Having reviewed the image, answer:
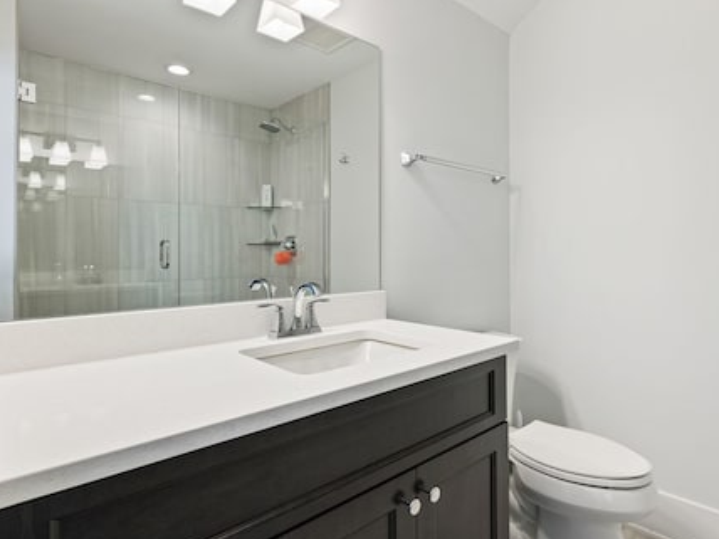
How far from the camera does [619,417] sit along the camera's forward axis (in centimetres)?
178

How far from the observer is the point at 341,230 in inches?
60.4

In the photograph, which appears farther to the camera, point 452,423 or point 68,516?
point 452,423

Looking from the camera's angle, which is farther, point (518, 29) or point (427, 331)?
point (518, 29)

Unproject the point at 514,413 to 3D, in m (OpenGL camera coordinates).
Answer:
(0.71, -0.65, -1.98)

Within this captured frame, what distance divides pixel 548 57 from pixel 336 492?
79.8 inches

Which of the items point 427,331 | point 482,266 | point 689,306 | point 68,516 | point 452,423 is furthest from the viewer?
point 482,266

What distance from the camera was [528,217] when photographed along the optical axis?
208cm

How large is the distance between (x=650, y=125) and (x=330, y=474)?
5.75 feet

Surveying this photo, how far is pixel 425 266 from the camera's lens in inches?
69.7

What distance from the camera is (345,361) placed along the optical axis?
1335 millimetres

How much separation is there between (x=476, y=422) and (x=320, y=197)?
84cm

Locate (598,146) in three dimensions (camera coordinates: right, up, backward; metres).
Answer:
(1.03, 0.53, -1.82)

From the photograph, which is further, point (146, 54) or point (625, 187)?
point (625, 187)

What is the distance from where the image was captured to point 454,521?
3.26ft

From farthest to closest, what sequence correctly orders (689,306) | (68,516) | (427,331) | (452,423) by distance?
(689,306) → (427,331) → (452,423) → (68,516)

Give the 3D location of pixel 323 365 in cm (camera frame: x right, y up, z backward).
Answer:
(-9, -27, -129)

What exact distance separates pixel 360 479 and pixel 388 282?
89 centimetres

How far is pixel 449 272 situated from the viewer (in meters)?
1.86

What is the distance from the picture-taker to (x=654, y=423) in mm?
1685

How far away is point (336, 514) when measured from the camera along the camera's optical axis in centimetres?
79

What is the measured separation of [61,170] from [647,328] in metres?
1.97

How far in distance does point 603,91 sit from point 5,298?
210 centimetres
